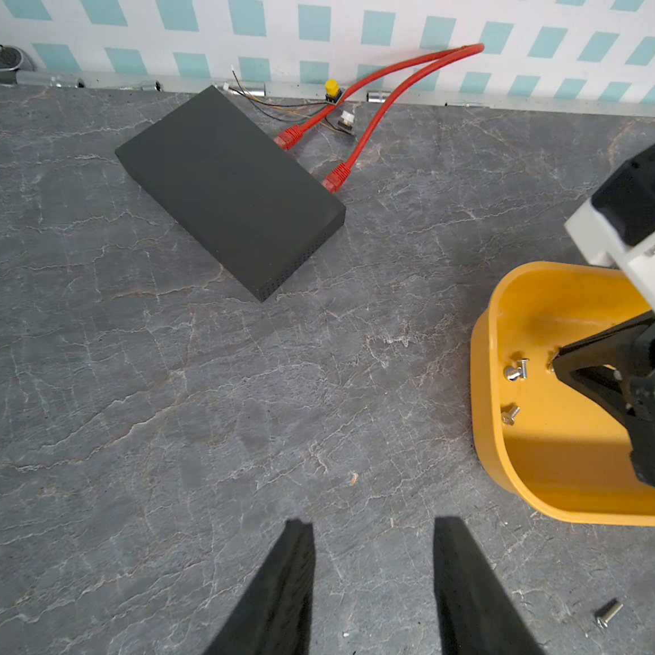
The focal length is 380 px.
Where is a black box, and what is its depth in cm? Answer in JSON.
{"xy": [252, 205], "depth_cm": 29.9}
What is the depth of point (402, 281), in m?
0.330
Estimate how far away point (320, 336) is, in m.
0.304
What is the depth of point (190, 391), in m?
0.276
